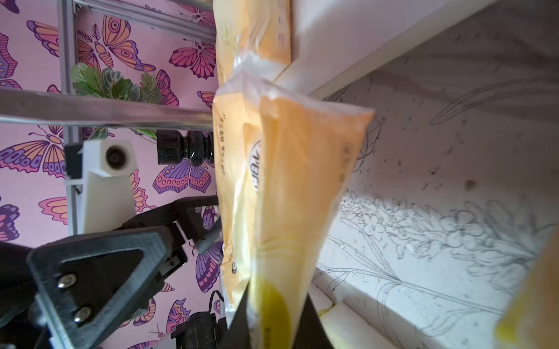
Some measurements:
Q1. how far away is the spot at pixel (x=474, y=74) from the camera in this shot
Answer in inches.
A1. 4.6 in

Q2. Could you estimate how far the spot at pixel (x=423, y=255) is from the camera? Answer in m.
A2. 0.145 m

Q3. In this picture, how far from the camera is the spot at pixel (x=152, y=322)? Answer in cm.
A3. 64.8 cm

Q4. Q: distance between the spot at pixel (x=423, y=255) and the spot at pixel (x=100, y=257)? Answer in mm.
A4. 212 mm

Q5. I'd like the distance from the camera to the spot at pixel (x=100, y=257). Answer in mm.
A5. 114 mm

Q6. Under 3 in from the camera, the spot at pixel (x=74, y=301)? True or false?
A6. false

